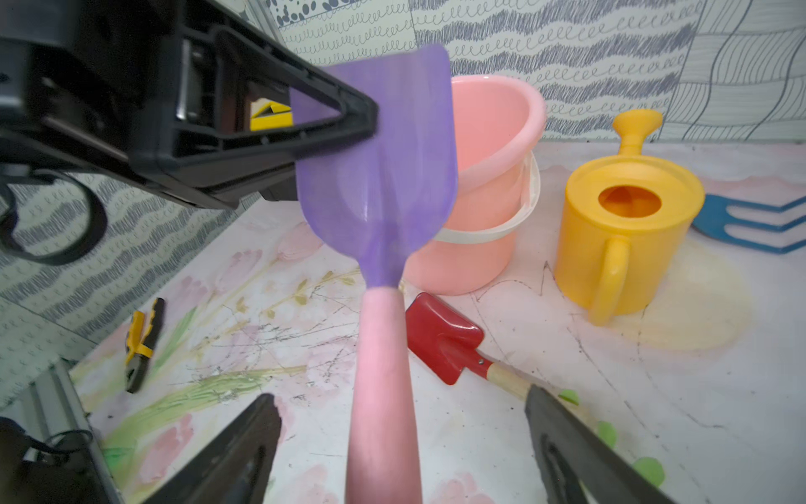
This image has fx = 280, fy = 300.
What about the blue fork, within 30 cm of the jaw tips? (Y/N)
N.
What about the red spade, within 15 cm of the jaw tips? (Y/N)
N.
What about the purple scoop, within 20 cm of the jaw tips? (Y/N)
Y.
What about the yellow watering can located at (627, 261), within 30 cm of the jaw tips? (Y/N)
Y.
